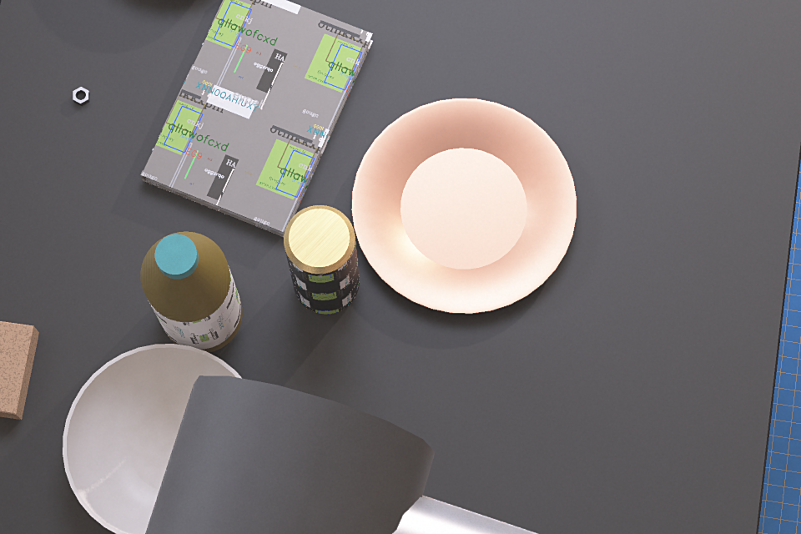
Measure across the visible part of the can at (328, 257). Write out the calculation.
Real size ≈ 5.1 cm
Endpoints: (289, 266), (356, 252)
Apparent size = √((356 - 289)² + (266 - 252)²) = 68 px
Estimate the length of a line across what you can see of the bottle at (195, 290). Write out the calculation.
Real size ≈ 6.3 cm
Endpoints: (154, 311), (230, 273)
Apparent size = √((230 - 154)² + (311 - 273)²) = 85 px
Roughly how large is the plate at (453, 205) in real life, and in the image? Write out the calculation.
Real size ≈ 18.0 cm
Endpoints: (352, 205), (576, 205)
Apparent size = 576 - 352 = 224 px
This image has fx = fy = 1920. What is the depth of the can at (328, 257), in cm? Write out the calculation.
Distance = focal length × real size / apparent size = 1920 × 5.1 / 68 = 144.0 cm
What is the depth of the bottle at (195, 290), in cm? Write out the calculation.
Distance = focal length × real size / apparent size = 1920 × 6.3 / 85 = 142.3 cm
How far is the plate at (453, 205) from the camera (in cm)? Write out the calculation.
Distance = focal length × real size / apparent size = 1920 × 18.0 / 224 = 154.3 cm
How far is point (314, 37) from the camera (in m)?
1.584
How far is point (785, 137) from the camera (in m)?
1.577
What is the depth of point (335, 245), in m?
1.416
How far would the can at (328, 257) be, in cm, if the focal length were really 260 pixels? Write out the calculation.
Distance = focal length × real size / apparent size = 260 × 5.1 / 68 = 19.5 cm
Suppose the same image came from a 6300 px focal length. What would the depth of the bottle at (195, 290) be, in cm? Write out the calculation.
Distance = focal length × real size / apparent size = 6300 × 6.3 / 85 = 466.9 cm
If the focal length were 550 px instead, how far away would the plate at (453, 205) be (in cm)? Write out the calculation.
Distance = focal length × real size / apparent size = 550 × 18.0 / 224 = 44.2 cm
